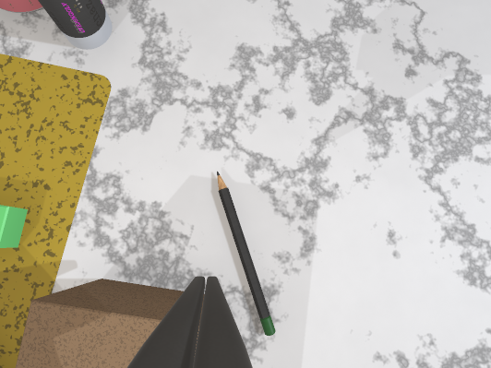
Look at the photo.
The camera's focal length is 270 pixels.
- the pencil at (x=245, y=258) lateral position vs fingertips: 2.7 cm right
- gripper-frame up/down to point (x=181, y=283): 5.0 cm down
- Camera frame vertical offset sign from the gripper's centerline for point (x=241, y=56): Up
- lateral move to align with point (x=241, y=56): 2.4 cm right
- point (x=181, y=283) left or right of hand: Left
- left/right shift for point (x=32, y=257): 15.9 cm left
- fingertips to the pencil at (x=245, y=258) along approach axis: 9.4 cm
